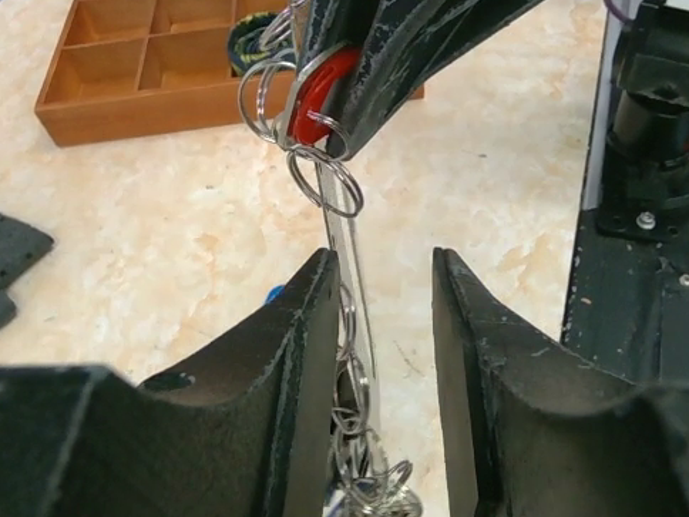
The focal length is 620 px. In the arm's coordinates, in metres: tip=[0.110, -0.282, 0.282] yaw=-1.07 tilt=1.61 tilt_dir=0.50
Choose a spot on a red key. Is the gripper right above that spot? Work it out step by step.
Red key: at (315, 108)
Where the gripper would land: below the picture
Gap right in the picture ≈ -0.011 m
Gap up in the picture ≈ 0.012 m
Picture right, in the arm's axes = (cos(yaw), sin(yaw)) = (cos(-1.07), sin(-1.07)) = (0.480, -0.877)
Picture up, in the arm's axes = (-sin(yaw), cos(yaw)) = (0.877, 0.480)
Move = gap right × picture right + gap up × picture up = -0.011 × (0.480, -0.877) + 0.012 × (0.877, 0.480) = (0.005, 0.015) m
Target = tip + move = (0.110, -0.282) + (0.005, 0.015) = (0.115, -0.267) m
Distance to move = √(0.005² + 0.015²) = 0.016 m
Lined up (within 0.02 m)? 0.016 < 0.02, so yes
